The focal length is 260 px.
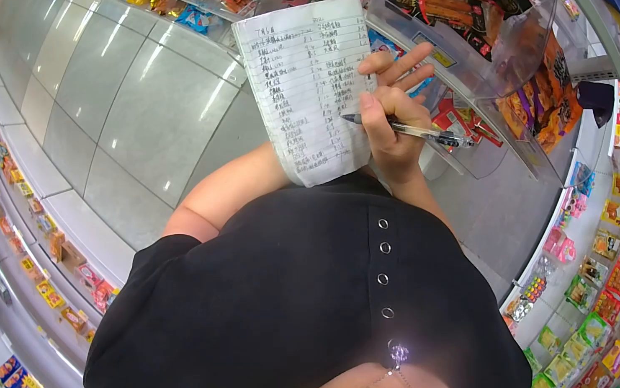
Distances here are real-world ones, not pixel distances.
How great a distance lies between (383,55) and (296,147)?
13.9 cm

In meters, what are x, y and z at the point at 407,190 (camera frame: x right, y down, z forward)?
(0.115, -0.004, 0.288)

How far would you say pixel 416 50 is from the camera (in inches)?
8.85

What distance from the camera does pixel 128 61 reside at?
3.588ft

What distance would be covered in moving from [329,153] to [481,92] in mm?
336

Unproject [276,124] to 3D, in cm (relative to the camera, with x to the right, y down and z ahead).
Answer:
(-3.3, -7.0, 24.9)

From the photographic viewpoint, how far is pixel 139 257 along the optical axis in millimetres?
221

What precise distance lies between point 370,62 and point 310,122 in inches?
3.60

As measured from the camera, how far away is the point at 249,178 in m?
0.30

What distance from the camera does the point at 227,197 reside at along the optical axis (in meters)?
0.30

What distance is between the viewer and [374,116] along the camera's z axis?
222 millimetres

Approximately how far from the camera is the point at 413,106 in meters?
0.21

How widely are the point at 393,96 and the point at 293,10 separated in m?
0.12

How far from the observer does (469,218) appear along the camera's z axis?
4.254 ft

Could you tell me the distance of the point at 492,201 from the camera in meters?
1.25

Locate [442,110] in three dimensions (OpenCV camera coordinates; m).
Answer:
(0.368, -0.230, 0.620)

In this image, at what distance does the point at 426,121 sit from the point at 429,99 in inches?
19.75

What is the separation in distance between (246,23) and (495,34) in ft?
1.46
